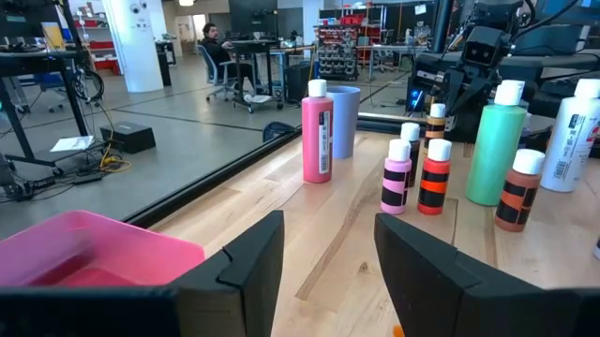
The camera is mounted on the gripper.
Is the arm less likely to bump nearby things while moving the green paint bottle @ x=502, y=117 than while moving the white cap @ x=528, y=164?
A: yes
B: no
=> B
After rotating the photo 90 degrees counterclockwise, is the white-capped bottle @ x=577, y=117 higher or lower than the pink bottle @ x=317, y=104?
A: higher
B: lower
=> A
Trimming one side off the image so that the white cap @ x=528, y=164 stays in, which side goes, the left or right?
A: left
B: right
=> A
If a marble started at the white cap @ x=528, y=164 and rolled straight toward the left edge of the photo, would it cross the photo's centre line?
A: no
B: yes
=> B
